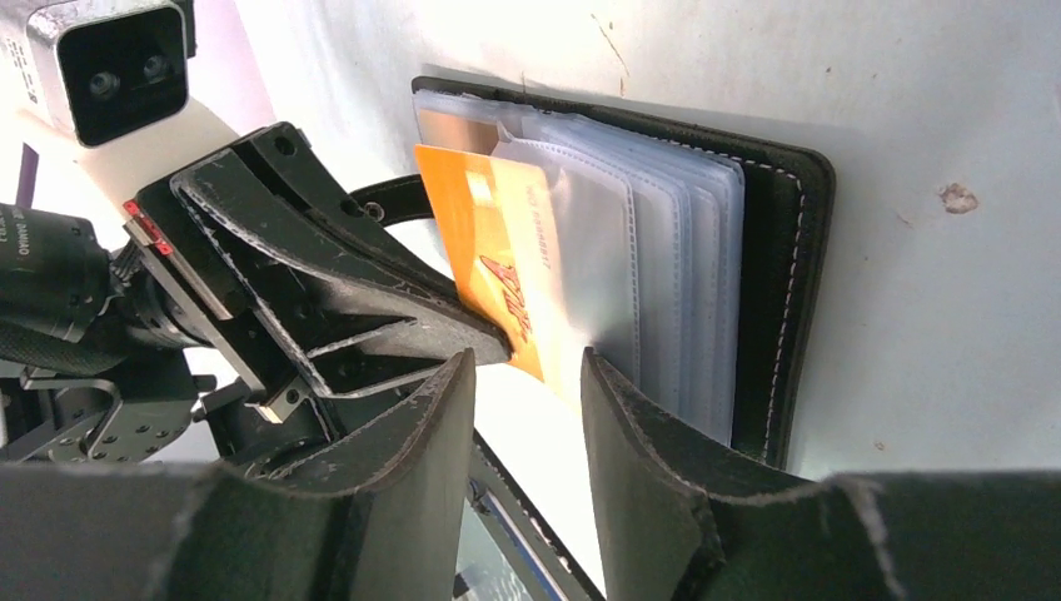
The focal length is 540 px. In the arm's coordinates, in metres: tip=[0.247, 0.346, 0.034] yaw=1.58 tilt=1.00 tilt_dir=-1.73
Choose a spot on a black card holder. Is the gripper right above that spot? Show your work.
Black card holder: pixel (790, 182)
Spot straight below the gripper: (569, 342)
Error right in the picture ≈ 0.043 m
Error up in the picture ≈ 0.072 m
Picture right, in the arm's axes = (cos(yaw), sin(yaw)) = (cos(1.58), sin(1.58)) = (-0.009, 1.000)
Picture up, in the arm's axes = (-sin(yaw), cos(yaw)) = (-1.000, -0.009)
Move = error right * picture right + error up * picture up = 0.043 * (-0.009, 1.000) + 0.072 * (-1.000, -0.009) = (-0.072, 0.042) m
New position = tip + move = (0.247, 0.346) + (-0.072, 0.042) = (0.175, 0.388) m
Distance to move = sqrt((-0.072)^2 + 0.042^2) = 0.083 m
Lined up (within 0.02 m)? 0.083 >= 0.02, so no
